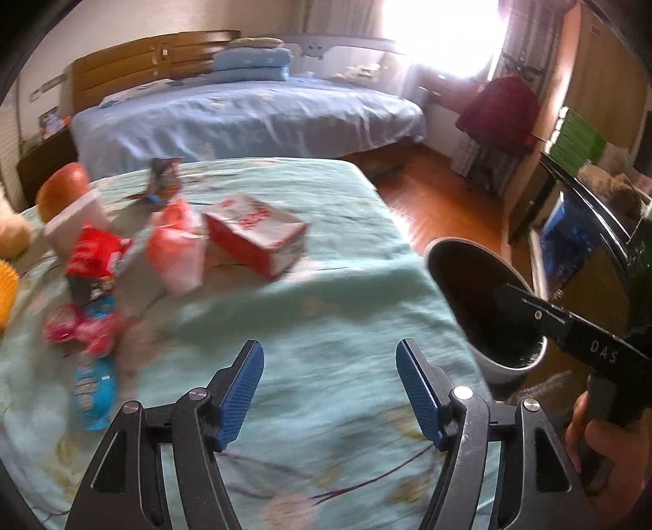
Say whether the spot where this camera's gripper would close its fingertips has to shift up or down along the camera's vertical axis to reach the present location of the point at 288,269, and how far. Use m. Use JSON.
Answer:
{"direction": "up", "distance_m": 0.043}

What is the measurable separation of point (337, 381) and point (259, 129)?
564mm

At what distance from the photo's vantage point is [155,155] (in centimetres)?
32.6

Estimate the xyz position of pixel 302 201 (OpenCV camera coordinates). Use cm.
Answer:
(-3.0, -8.6, 26.7)

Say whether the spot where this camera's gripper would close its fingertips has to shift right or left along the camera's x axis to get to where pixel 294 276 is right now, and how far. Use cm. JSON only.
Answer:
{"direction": "left", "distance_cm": 2.6}

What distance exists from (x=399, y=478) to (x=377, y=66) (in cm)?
204.2

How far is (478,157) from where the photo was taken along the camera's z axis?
1739 millimetres

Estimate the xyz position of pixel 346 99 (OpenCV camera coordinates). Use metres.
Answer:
(0.060, -0.658, 0.744)

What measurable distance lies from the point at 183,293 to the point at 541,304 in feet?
0.810

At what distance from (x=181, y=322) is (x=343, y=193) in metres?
0.230

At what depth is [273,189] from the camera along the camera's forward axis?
275 millimetres

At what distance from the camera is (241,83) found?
39.88 inches

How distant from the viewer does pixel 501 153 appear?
159.1 cm

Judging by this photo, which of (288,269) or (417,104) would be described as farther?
(417,104)

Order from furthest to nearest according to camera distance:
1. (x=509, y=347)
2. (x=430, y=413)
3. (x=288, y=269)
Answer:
(x=509, y=347) > (x=288, y=269) > (x=430, y=413)

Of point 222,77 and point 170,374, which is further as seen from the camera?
point 222,77

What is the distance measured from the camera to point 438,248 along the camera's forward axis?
296mm

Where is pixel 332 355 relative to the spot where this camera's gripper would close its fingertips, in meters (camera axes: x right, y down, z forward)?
(0.002, 0.014, 0.028)

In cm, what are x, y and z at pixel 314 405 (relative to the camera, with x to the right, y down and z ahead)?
(-0.9, 7.3, 13.3)

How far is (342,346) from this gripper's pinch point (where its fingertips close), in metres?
0.035

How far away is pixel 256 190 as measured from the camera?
0.883 ft

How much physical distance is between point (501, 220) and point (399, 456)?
1.874 meters

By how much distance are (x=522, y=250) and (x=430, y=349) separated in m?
0.989

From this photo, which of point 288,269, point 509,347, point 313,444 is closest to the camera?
point 313,444

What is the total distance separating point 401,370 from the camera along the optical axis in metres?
0.104

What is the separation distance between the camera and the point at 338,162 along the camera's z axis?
357 mm

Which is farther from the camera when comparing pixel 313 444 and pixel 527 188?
pixel 527 188
